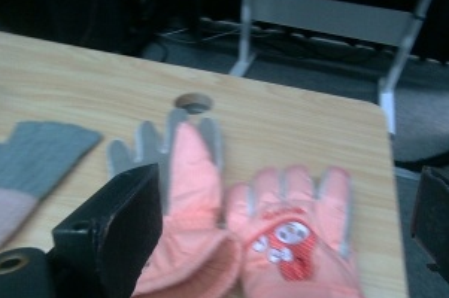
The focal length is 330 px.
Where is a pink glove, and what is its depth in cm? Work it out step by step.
Position in the image: (288, 219)
Opposite edges: (243, 266), (349, 253)
Apparent size = √((349 − 243)² + (266 − 253)²) = 107 px
True size ≈ 7.7 cm
Distance from the camera = focal length × true size / apparent size = 330 × 7.7 / 107 = 23.7 cm
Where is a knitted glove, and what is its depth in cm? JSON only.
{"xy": [8, 173], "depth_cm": 29.5}
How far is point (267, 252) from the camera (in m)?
0.233
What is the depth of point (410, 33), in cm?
137.5
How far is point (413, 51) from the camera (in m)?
1.911
